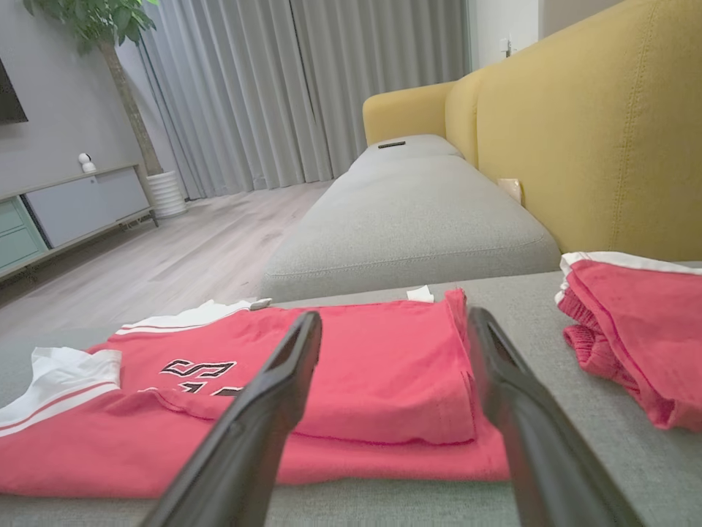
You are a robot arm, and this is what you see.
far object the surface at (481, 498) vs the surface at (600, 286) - the surface at (600, 286)
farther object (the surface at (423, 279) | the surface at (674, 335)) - the surface at (423, 279)
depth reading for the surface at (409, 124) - 276.8 centimeters
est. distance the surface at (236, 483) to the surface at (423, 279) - 56.1 centimeters
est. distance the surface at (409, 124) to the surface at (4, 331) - 260.3 centimeters
